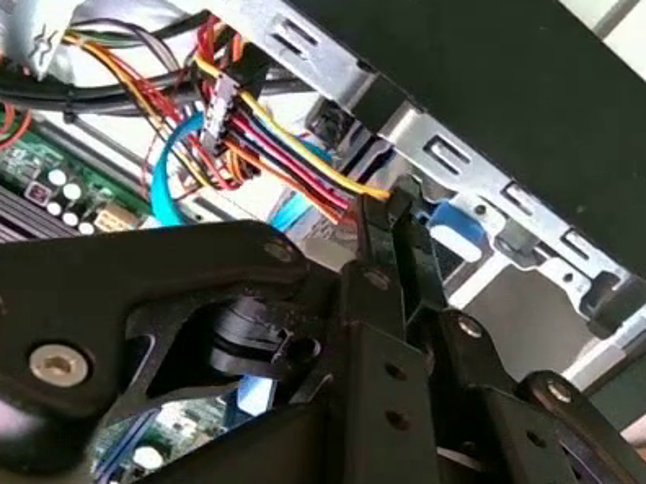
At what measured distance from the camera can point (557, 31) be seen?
143 millimetres

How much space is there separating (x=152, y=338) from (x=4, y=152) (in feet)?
0.912

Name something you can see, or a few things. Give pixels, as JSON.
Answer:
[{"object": "coloured power cables", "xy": [265, 127]}]

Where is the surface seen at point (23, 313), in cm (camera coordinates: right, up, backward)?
(-3.5, -0.8, -7.5)

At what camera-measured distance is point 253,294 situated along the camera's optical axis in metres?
0.108

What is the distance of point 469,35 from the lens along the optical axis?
0.144 m

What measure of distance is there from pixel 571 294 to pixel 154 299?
0.142 meters

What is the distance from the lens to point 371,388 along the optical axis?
86mm

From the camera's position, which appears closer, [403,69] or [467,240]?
[403,69]

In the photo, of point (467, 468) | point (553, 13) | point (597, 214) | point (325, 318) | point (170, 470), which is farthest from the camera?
point (597, 214)

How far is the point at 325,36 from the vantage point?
150 mm

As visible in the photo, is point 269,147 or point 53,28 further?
point 53,28

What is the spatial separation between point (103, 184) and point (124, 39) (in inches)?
3.00

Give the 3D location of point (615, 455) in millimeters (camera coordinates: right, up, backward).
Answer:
(50, -36, -106)

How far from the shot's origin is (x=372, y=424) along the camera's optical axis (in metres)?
0.079

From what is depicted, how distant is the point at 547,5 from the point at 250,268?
0.289ft

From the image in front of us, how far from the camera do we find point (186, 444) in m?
0.421

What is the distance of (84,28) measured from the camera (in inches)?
11.48
